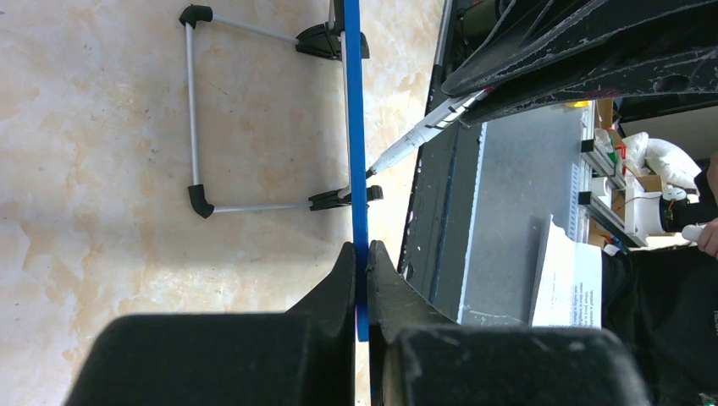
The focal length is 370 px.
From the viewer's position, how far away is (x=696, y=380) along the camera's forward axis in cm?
86.4

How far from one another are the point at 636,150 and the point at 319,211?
42.80 inches

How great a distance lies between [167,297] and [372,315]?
0.744 feet

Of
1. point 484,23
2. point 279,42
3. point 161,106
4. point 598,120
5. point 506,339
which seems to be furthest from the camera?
point 598,120

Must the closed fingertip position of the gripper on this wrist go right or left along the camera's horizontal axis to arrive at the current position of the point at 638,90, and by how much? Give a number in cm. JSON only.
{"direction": "right", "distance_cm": 9.9}

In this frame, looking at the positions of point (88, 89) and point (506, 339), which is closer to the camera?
point (506, 339)

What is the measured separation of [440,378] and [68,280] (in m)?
0.266

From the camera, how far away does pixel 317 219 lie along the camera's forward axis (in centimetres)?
34.1

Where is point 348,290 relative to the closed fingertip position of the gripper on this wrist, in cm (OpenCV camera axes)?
(-0.4, 0.3, -5.5)

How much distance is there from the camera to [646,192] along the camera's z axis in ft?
3.298

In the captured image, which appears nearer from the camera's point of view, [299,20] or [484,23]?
[299,20]

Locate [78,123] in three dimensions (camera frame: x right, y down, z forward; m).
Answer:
(-0.179, -0.049, 0.226)

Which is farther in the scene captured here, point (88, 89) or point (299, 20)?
point (299, 20)

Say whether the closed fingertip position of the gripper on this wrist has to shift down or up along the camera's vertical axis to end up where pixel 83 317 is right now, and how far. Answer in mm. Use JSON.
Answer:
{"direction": "down", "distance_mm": 51}

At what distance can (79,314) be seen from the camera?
22.1 centimetres

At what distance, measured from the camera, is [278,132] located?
319 millimetres

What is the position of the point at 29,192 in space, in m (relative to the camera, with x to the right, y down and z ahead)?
(-0.194, -0.006, 0.209)

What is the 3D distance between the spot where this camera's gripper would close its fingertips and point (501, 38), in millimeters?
109

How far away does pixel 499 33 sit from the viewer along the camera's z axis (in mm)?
161

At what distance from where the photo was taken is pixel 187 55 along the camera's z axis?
27.1 centimetres

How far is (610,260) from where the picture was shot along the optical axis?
1.032m

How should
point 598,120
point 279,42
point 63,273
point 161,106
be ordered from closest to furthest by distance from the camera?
point 63,273 < point 161,106 < point 279,42 < point 598,120

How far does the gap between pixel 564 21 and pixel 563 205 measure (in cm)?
69.6

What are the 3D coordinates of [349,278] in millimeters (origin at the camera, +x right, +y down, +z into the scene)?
(-4, 21, 102)

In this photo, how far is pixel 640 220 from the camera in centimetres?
98.3

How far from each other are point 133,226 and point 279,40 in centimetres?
19.7
